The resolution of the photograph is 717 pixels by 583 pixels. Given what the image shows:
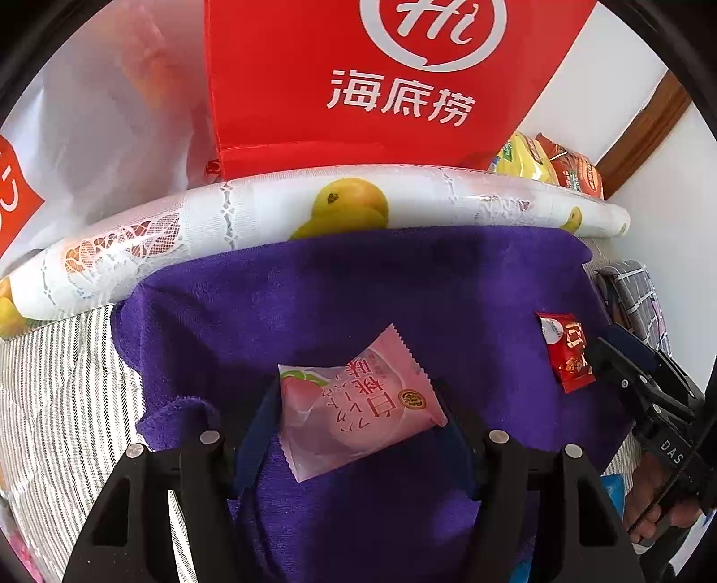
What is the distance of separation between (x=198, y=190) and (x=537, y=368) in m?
0.243

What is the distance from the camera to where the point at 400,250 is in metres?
0.154

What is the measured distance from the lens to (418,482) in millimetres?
126

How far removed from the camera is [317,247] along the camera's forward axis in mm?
136

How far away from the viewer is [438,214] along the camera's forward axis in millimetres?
151

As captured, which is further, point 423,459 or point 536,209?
point 536,209

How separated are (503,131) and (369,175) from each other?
133 mm

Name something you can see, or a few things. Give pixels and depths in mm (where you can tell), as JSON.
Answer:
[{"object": "pink peach snack packet", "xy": [358, 403]}, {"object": "white plastic bag", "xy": [90, 134]}, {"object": "purple towel", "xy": [358, 292], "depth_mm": 157}]

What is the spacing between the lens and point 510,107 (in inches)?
5.33

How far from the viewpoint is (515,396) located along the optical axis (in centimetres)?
15.9

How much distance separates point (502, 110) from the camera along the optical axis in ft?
0.454

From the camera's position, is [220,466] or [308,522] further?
[308,522]

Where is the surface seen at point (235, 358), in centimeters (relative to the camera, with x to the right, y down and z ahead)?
(-6.0, 2.4, 13.0)

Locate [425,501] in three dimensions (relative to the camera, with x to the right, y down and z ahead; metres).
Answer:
(0.040, 0.105, 0.122)

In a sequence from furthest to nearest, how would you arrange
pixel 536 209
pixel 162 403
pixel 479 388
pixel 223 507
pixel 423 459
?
1. pixel 536 209
2. pixel 479 388
3. pixel 423 459
4. pixel 162 403
5. pixel 223 507

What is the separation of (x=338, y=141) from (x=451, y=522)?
243 mm

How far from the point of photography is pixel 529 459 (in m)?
0.060

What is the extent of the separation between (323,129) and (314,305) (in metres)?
0.108
